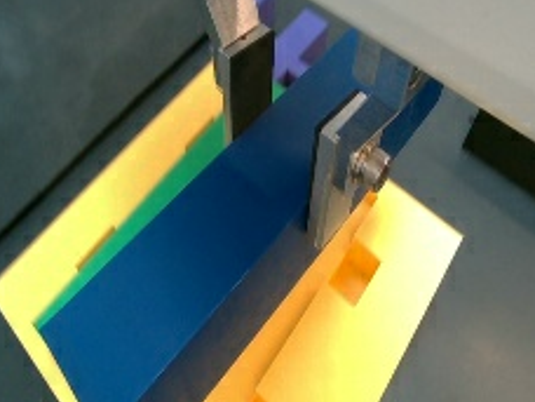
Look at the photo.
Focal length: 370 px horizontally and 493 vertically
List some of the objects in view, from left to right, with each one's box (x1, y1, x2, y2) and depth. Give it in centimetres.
- green block: [35, 118, 225, 329], 25.3 cm
- purple block: [275, 9, 329, 87], 36.6 cm

